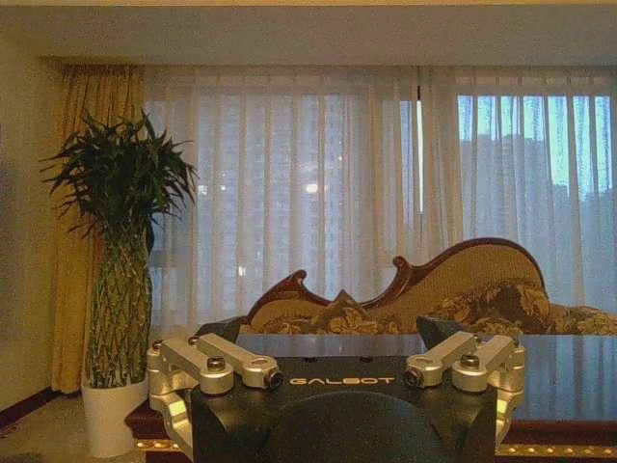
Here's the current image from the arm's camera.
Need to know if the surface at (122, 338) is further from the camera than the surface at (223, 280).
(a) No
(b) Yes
(a)

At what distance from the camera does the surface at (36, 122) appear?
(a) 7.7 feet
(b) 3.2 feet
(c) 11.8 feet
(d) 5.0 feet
(a)

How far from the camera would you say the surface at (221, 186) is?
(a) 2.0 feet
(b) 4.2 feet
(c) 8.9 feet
(c)

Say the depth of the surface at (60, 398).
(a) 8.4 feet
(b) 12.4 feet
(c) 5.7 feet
(a)

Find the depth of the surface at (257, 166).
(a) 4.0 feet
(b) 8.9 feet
(b)

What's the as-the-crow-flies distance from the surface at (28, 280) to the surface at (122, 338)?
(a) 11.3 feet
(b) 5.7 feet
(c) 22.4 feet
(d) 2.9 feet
(d)

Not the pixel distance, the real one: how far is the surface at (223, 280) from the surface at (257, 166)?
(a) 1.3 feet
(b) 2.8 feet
(b)

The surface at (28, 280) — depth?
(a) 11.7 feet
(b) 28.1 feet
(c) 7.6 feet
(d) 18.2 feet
(c)

